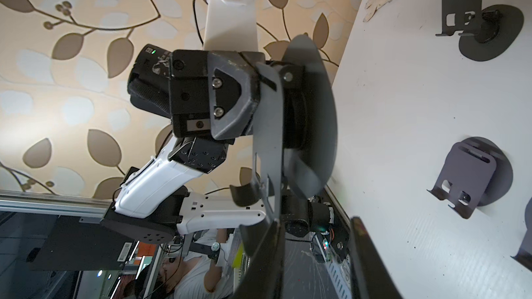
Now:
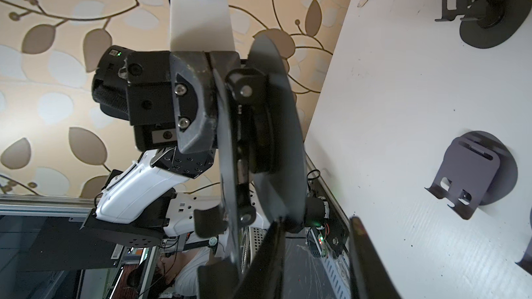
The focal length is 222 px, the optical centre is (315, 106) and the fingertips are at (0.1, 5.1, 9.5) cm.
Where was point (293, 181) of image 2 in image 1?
[324, 159]
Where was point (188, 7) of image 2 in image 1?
[223, 13]
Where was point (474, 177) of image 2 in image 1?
[472, 179]
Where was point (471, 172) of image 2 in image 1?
[469, 175]
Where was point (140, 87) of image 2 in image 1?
[180, 81]
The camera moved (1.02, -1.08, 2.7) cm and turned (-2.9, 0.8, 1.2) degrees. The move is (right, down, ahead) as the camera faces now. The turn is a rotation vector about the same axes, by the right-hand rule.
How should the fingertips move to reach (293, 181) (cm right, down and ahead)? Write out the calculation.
Same point in image 1: (324, 159)
Lens distortion: small
Without the rotation = (324, 159) rotated by (2.9, -0.8, -1.2) degrees = (322, 147)
Disparity in y = 147 − 181 = -34 px
Pixels from centre = 147 − 106 = 41 px
Depth = (focal length × move down − pixels from centre × move ahead) ÷ disparity = (222 × (-1.08) − 41 × 2.7) ÷ (-34) = (-239.76 − 110.7) ÷ (-34) = -350.46 ÷ (-34) = 10.3 cm
Right of the camera ≈ -1.0 cm
Down from the camera ≈ 3.3 cm
From the fingertips = (right, down, depth) − fingertips = (-1.0, 3.3, 10.3) − (0.1, 5.1, 9.5) = (-1.1, -1.8, 0.8) cm
Would the fingertips close on that exact spot? maybe
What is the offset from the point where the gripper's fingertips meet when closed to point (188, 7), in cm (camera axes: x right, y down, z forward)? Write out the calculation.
Same point in image 1: (223, 13)
Lens distortion: small
Without the rotation = (223, 13) rotated by (2.9, -0.8, -1.2) degrees = (215, 1)
Disparity in x = 215 − 188 = 27 px
Pixels from centre = 215 − 315 = -100 px
Depth = (focal length × move right − pixels from centre × move ahead) ÷ disparity = (222 × 1.02 − (-100) × 2.7) ÷ 27 = (226.44 − (-270)) ÷ 27 = 496.44 ÷ 27 = 18.4 cm
Right of the camera ≈ -10.6 cm
Down from the camera ≈ -7.7 cm
From the fingertips = (right, down, depth) − fingertips = (-10.6, -7.7, 18.4) − (0.1, 5.1, 9.5) = (-10.7, -12.8, 8.9) cm
Would the fingertips close on that exact spot? no
